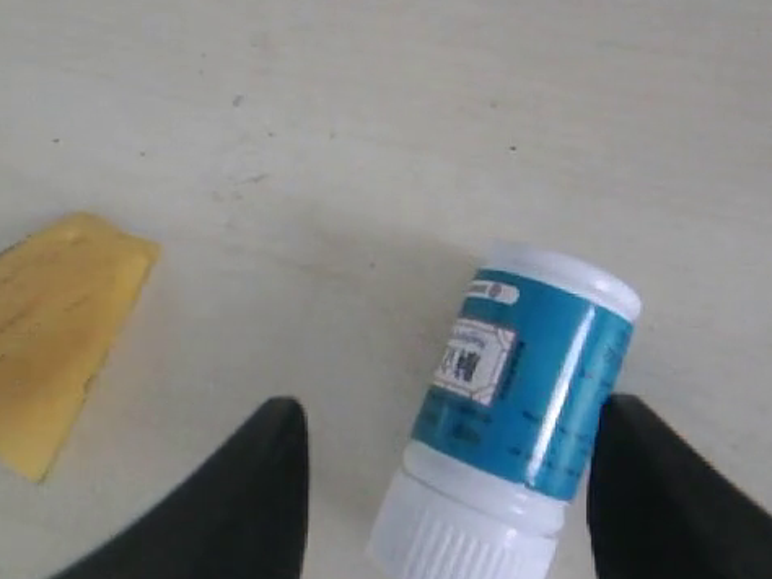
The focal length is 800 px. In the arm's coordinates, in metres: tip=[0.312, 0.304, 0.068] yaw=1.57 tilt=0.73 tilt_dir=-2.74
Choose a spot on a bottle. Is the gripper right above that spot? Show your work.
Bottle: pixel (528, 390)
Going straight down, the gripper lands at: (500, 458)
Offset right in the image ≈ 0.005 m
Offset up in the image ≈ 0.012 m
Image right, in the arm's axes = (cos(yaw), sin(yaw)) = (cos(1.57), sin(1.57)) = (0.001, 1.000)
Image up, in the arm's axes = (-sin(yaw), cos(yaw)) = (-1.000, 0.001)
Move = offset right × image right + offset up × image up = 0.005 × (0.001, 1.000) + 0.012 × (-1.000, 0.001) = (-0.012, 0.005) m
Goal = tip + move = (0.312, 0.304) + (-0.012, 0.005) = (0.300, 0.309) m
Length of the move = √((-0.012)² + 0.005²) = 0.013 m
Lined up (within 0.02 m)? 0.013 < 0.02, so yes
